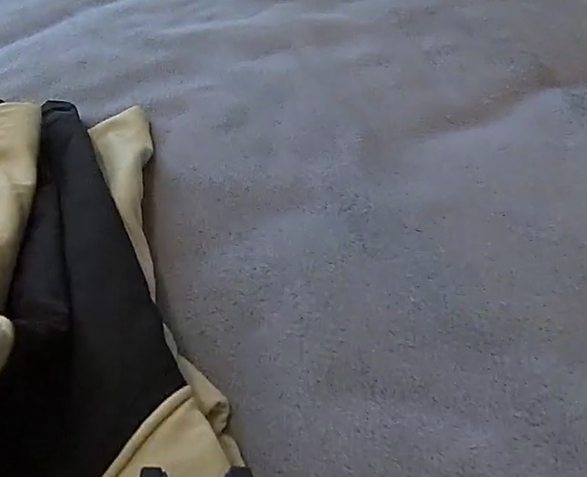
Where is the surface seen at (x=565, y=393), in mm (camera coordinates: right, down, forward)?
(88, 43, 145)

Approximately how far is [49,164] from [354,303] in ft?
0.508

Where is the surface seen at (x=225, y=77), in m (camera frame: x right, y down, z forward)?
(-0.036, -0.096, 0.299)

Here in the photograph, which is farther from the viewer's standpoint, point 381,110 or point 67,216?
point 381,110

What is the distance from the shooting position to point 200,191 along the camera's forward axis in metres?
0.231

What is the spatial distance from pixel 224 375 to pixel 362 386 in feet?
0.148

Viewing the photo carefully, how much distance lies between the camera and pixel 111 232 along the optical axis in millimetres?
185

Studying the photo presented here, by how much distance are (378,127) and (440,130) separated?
3.0cm

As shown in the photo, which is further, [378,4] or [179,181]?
[378,4]

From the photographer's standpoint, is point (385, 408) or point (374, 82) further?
point (374, 82)

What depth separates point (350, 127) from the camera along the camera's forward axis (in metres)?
0.250

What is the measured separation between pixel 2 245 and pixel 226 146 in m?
0.116

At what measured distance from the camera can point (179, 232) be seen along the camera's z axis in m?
0.215

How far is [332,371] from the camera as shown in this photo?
0.162 metres

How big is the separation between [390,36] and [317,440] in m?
0.257

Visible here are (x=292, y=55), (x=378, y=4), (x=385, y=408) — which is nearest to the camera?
(x=385, y=408)

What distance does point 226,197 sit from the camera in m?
0.227

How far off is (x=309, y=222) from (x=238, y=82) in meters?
0.123

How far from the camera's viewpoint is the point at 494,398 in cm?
14.8

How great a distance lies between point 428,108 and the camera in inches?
10.13

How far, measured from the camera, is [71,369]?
143 mm

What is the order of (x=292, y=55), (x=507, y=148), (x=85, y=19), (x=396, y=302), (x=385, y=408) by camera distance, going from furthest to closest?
(x=85, y=19), (x=292, y=55), (x=507, y=148), (x=396, y=302), (x=385, y=408)

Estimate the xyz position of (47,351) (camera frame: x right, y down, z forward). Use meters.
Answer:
(-0.074, 0.033, 0.143)
